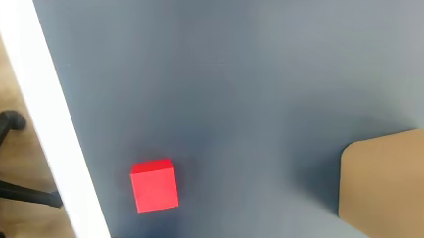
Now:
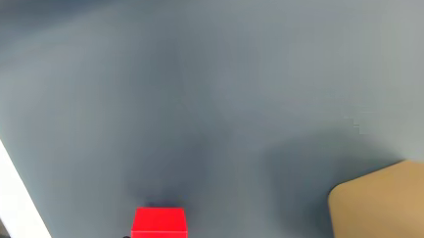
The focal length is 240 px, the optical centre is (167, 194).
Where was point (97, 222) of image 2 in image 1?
[124, 147]
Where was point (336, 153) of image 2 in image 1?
[356, 112]
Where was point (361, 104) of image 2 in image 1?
[389, 68]
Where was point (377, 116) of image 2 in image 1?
[400, 82]
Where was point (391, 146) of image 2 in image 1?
[406, 114]
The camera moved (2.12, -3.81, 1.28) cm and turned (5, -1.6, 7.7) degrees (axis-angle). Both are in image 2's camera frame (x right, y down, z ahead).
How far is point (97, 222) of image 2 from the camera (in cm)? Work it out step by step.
In image 1: (124, 147)
Lens distortion: small
With the camera's turn undone = (124, 147) rotated by (-5, 1.6, -7.7) degrees = (127, 174)
Disparity in y = 174 - 222 = -48 px
Pixels from centre = 174 - 194 = -20 px
Depth = (focal length * move down - pixels from centre * move ahead) / disparity = (240 * (-3.81) - (-20) * 1.28) / (-48) = (-914.4 - (-25.6)) / (-48) = -888.8 / (-48) = 18.5 cm
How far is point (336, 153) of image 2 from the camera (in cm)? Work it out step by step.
In image 1: (356, 112)
Lens distortion: small
With the camera's turn undone = (356, 112) rotated by (-5, 1.6, -7.7) degrees = (350, 109)
Disparity in y = 109 - 153 = -44 px
Pixels from centre = 109 - 194 = -85 px
Depth = (focal length * move down - pixels from centre * move ahead) / disparity = (240 * (-3.81) - (-85) * 1.28) / (-44) = (-914.4 - (-108.8)) / (-44) = -805.6 / (-44) = 18.3 cm
